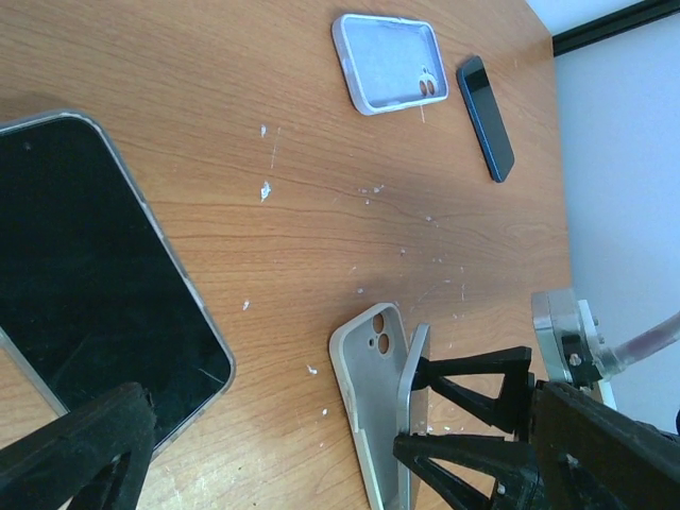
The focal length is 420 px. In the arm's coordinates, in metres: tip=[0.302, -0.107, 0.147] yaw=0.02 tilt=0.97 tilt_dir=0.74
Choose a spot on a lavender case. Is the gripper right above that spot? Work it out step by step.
Lavender case: at (388, 77)
Where the gripper would land: (125, 364)
Error right in the picture ≈ 0.202 m
Error up in the picture ≈ 0.226 m
Picture right, in the arm's axes = (cos(yaw), sin(yaw)) = (cos(0.02), sin(0.02)) = (1.000, 0.020)
Picture up, in the arm's axes = (-sin(yaw), cos(yaw)) = (-0.020, 1.000)
Move = error right × picture right + error up × picture up = 0.202 × (1.000, 0.020) + 0.226 × (-0.020, 1.000) = (0.197, 0.230) m
Goal = tip + move = (0.302, -0.107) + (0.197, 0.230) = (0.499, 0.123) m
Length of the move = √(0.197² + 0.230²) = 0.303 m
Lined up (within 0.02 m)? 0.303 ≥ 0.02, so no
